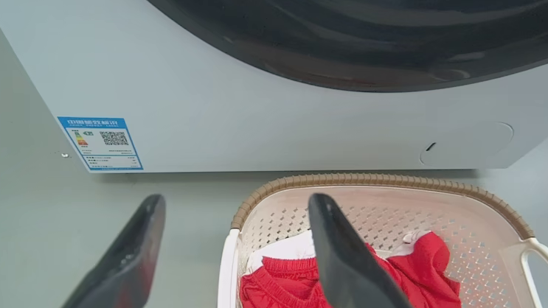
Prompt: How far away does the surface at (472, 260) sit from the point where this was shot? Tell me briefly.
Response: The depth is 405 mm.

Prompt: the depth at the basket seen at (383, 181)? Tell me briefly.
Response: It's 364 mm away.

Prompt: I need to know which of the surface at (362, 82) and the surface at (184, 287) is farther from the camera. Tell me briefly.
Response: The surface at (184, 287) lies farther out.

